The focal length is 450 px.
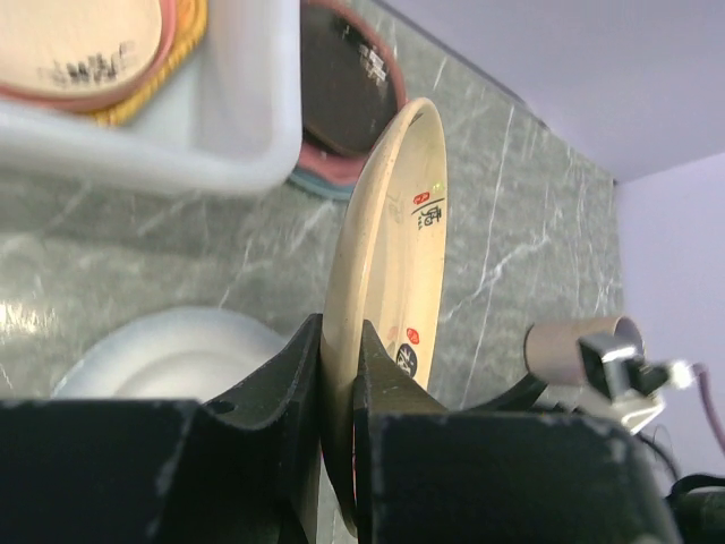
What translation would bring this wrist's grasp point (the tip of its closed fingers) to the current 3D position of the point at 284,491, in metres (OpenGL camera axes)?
(-0.006, -0.016, 0.080)

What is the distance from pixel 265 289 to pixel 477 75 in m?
0.461

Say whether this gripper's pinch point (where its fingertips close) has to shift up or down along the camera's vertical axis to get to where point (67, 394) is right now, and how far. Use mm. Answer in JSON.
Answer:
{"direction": "down", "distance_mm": 51}

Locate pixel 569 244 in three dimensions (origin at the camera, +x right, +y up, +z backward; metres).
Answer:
(0.334, 0.049, -0.708)

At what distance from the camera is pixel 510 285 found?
0.590 m

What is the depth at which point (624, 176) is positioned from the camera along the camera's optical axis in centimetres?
85.8

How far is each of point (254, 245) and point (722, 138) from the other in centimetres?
79.2

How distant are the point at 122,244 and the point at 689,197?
892 millimetres

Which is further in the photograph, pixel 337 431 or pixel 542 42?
pixel 542 42

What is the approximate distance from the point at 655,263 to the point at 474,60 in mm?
503

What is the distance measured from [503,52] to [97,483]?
2.256 feet

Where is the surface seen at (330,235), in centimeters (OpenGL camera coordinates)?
(-2.9, 3.8, -42.7)

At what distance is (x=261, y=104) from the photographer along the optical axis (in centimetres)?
27.4

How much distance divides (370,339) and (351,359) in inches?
0.50

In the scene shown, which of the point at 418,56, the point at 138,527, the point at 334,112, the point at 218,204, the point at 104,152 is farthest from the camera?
the point at 418,56

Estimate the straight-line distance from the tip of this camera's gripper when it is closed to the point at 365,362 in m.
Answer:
0.048

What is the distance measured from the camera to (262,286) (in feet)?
1.231

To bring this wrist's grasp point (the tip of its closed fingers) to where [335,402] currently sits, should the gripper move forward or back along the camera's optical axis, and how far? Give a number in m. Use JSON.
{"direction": "back", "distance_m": 0.042}

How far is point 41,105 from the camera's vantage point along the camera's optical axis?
258mm

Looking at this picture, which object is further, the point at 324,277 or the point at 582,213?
the point at 582,213

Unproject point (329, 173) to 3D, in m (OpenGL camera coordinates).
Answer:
(-0.029, 0.091, -0.400)

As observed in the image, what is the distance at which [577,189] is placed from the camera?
0.756m

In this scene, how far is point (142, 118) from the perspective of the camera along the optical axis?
33.2 centimetres

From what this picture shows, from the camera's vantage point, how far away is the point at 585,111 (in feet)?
2.284

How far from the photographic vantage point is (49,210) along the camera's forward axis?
29.2 centimetres

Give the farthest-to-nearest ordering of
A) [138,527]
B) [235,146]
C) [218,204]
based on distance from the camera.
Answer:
1. [218,204]
2. [235,146]
3. [138,527]

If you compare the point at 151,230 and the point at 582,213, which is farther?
the point at 582,213
